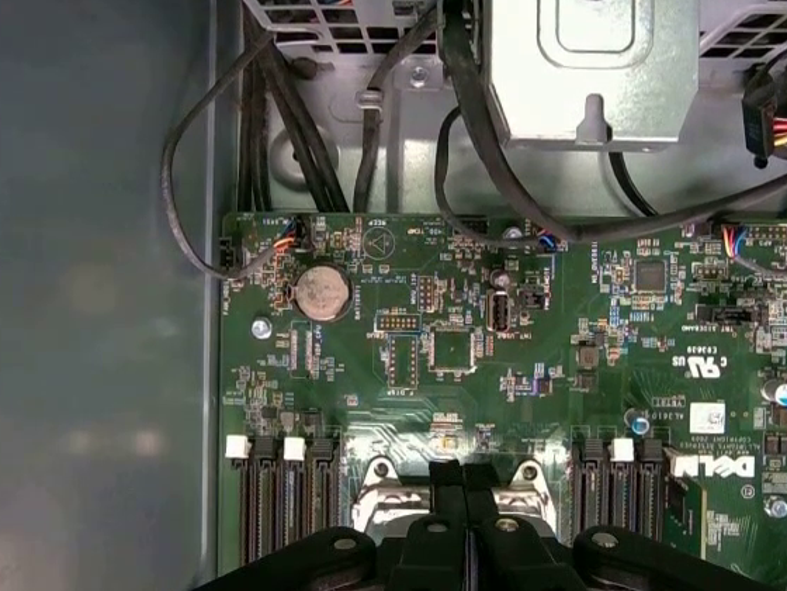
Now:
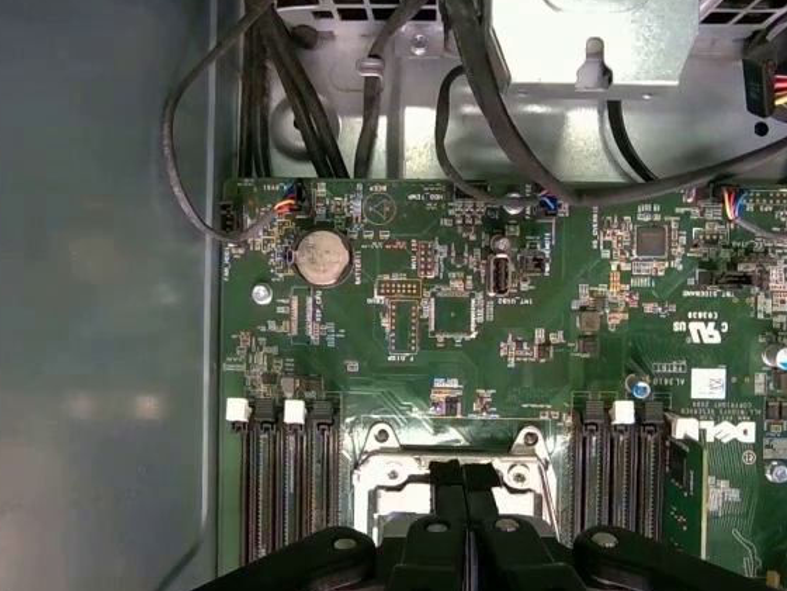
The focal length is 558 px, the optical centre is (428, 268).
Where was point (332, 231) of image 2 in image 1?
[331, 266]
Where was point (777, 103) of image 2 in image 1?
[777, 143]
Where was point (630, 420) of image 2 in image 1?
[629, 457]
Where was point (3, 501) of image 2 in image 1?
[1, 566]
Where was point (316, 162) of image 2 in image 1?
[316, 194]
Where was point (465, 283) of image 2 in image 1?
[465, 318]
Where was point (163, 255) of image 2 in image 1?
[163, 296]
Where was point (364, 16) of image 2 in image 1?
[364, 49]
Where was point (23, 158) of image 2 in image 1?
[22, 220]
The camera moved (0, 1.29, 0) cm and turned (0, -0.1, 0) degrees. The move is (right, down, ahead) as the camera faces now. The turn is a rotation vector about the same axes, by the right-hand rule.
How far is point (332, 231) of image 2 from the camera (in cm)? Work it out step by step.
Same point in image 1: (331, 266)
Lens distortion: small
Corrected for the turn = (331, 266) rotated by (0, 0.1, 0) degrees = (332, 266)
Parallax in y = 266 − 231 = 35 px
Pixels from centre = 266 − 268 = -2 px
Depth = (focal length × move down − pixels from centre × move ahead) / parallax = (558 × 1.29 − (-2) × 0) / 35 = (719.82 − 0) / 35 = 719.82 / 35 = 20.6 cm
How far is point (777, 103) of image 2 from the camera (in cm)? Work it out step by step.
Same point in image 1: (777, 143)
Lens distortion: small
Corrected for the turn = (777, 143) rotated by (0, 0.1, 0) degrees = (778, 143)
Parallax in y = 143 − 103 = 40 px
Pixels from centre = 143 − 268 = -125 px
Depth = (focal length × move down − pixels from centre × move ahead) / parallax = (558 × 1.29 − (-125) × 0) / 40 = (719.82 − 0) / 40 = 719.82 / 40 = 18.0 cm
